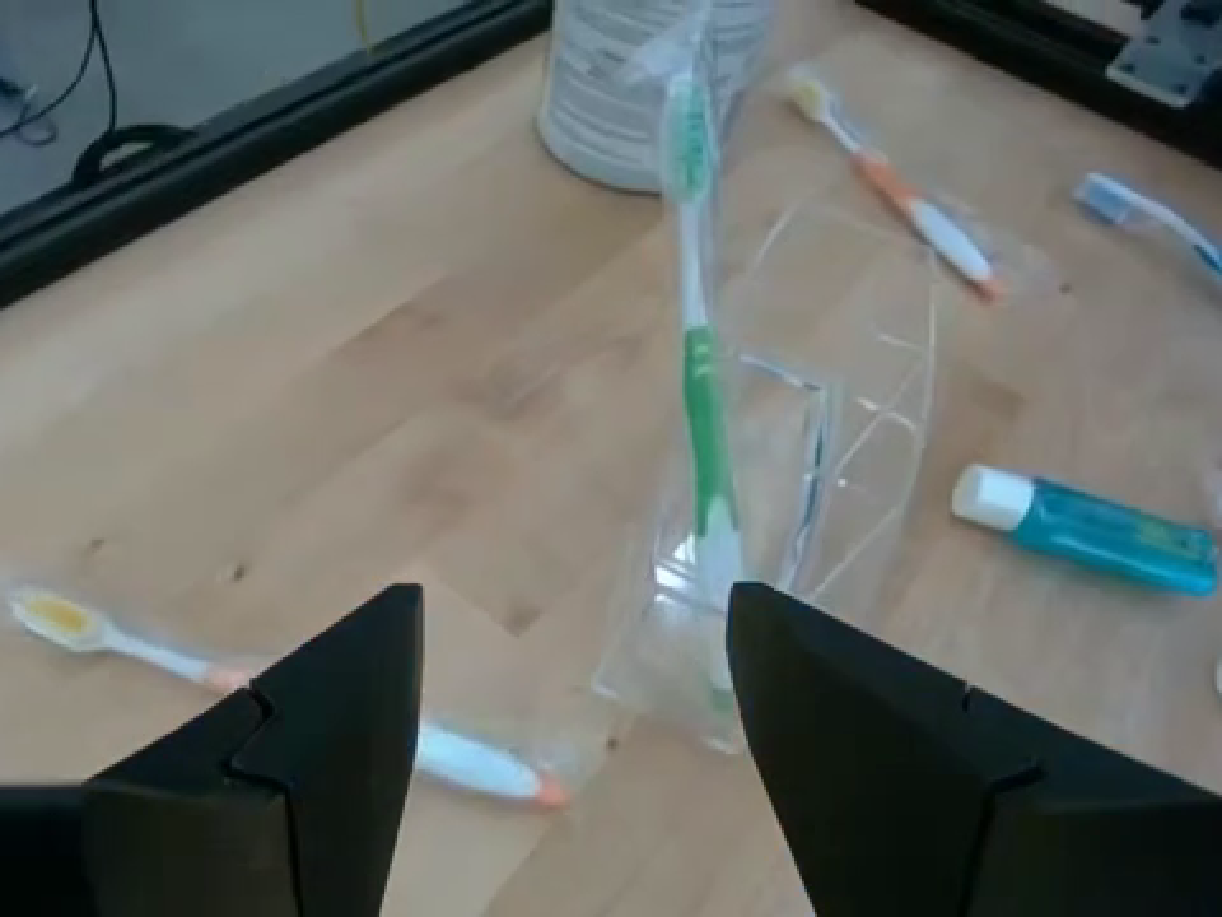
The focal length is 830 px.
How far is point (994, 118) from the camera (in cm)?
50.6
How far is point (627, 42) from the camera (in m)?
0.367
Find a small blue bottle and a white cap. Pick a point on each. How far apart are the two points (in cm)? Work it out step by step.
Small blue bottle: at (1062, 523), depth ≈ 31.1 cm
White cap: at (994, 492), depth ≈ 31.5 cm
Offset across the image ≈ 2.6 cm
Depth offset = 31.5 - 31.1 = 0.4 cm
Distance = √(offset across the image² + depth offset²) = √(2.6² + 0.4²) = 2.6 cm
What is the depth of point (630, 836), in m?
0.249
